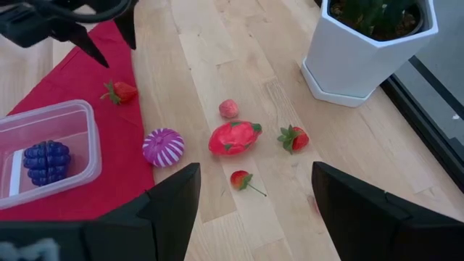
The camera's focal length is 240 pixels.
Q: How far into the scene is the red-pink fruit near column 233, row 138, counting from the camera?
A: 314 mm.
